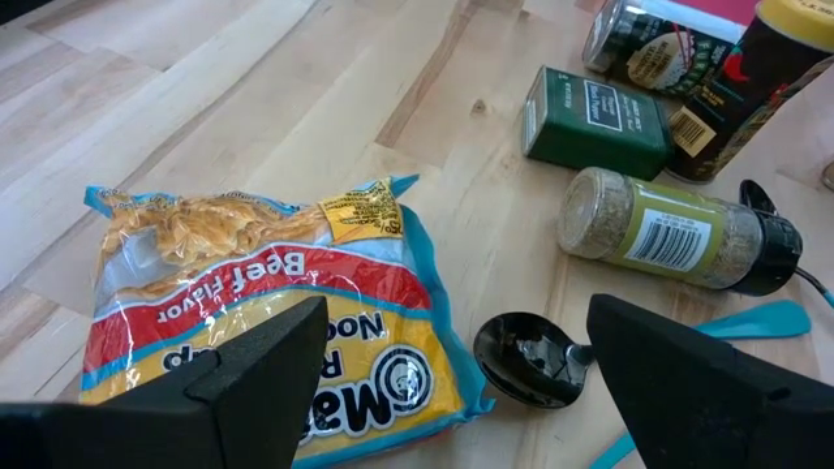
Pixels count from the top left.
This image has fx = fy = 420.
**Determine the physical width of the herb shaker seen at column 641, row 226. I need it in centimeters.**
4 centimeters

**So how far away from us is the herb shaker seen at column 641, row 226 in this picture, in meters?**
0.19 meters

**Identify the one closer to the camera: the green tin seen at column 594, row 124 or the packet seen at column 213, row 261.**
The packet

